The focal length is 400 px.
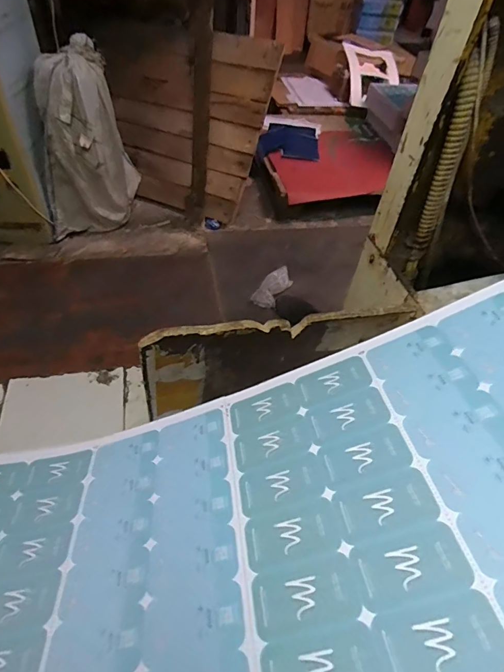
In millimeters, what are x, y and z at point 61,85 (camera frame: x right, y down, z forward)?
(-559, -737, 1174)

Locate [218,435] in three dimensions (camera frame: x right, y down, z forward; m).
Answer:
(-0.045, 0.131, 0.533)

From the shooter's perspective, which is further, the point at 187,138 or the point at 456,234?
the point at 187,138

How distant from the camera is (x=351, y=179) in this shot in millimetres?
1878

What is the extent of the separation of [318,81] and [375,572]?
8.685 ft

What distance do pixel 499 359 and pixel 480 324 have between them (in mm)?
55

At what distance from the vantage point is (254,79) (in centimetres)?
146.8

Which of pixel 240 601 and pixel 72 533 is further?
pixel 72 533

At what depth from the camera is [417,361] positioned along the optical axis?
0.493 m

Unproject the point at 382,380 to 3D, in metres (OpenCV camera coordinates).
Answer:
(0.158, 0.054, 0.495)

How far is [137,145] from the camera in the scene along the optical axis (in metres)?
1.681

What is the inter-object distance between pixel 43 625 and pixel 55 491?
16.3 cm

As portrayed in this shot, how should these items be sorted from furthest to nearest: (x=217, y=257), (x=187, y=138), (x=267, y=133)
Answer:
(x=267, y=133) → (x=187, y=138) → (x=217, y=257)

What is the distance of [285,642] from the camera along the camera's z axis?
342mm

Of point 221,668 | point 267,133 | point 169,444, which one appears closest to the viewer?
point 221,668

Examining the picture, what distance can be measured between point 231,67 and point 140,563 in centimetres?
157.2

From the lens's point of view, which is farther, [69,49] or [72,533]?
[69,49]

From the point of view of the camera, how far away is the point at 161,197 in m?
1.818

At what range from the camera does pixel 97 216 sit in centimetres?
147.7

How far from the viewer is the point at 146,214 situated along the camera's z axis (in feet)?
5.406

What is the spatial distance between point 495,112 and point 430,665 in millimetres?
792

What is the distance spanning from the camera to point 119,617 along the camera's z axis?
390 millimetres

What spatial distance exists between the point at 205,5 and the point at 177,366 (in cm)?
104.8
